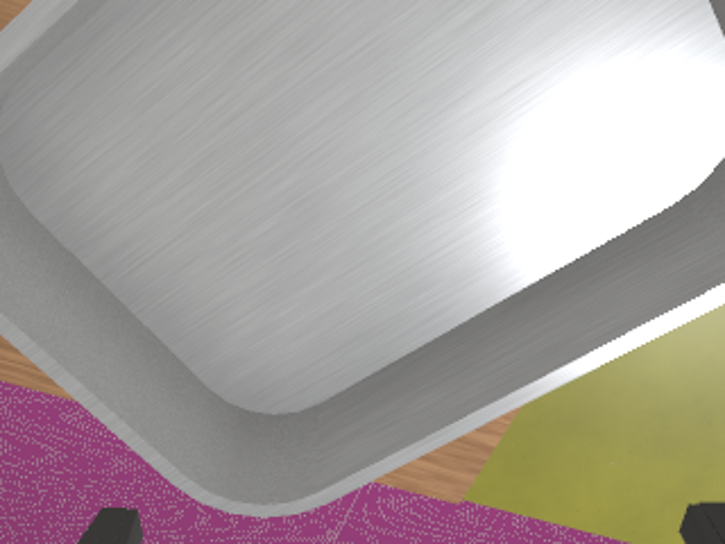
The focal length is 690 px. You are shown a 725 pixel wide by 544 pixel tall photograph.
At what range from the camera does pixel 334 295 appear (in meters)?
0.299

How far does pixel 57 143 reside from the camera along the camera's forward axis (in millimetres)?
264

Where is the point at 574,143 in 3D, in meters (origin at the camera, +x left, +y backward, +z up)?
(-0.080, -0.271, 0.048)

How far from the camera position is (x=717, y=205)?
26.5 cm

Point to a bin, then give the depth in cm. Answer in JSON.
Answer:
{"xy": [384, 157], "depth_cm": 27.1}

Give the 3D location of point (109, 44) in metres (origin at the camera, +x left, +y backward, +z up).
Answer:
(0.090, -0.248, 0.081)

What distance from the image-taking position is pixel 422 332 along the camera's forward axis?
0.309 metres

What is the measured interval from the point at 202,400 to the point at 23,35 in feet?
0.570

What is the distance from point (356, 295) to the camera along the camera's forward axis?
0.983 ft

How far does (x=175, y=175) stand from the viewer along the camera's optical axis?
10.70 inches

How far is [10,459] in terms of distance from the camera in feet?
3.990

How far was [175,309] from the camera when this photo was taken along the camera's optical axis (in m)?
0.300

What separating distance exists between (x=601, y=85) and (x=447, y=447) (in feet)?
0.598
